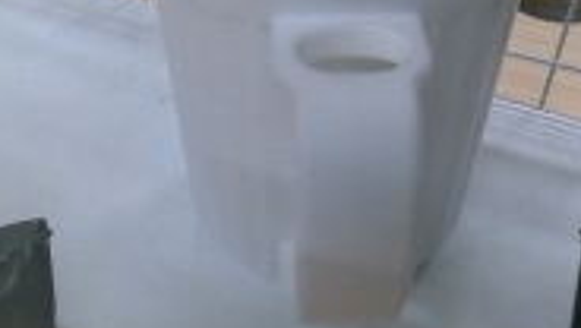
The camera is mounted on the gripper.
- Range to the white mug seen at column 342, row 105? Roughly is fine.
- 11 cm
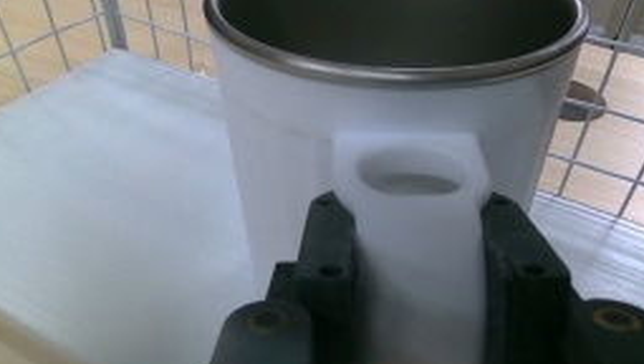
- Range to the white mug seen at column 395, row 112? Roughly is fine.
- 9 cm
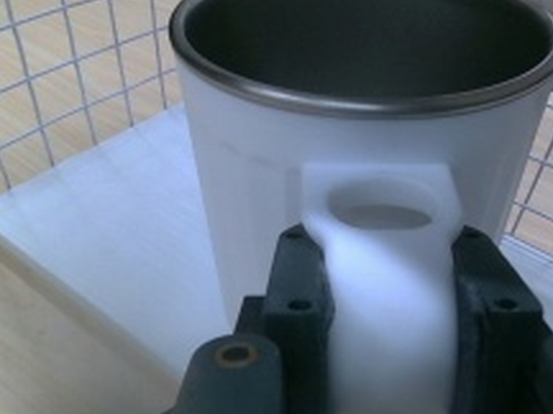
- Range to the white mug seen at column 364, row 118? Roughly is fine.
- 9 cm
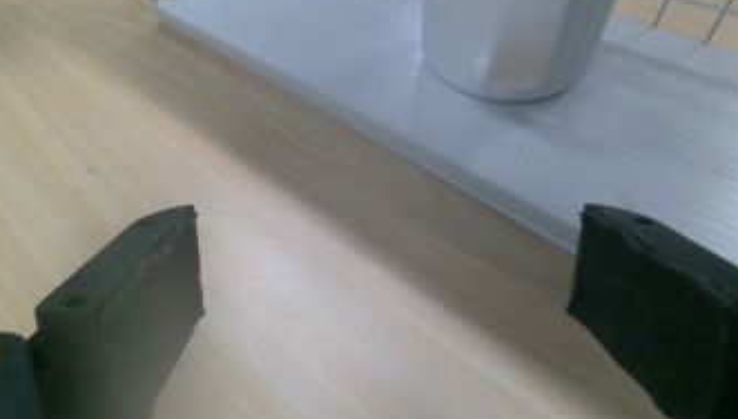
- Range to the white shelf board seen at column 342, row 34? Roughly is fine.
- 27 cm
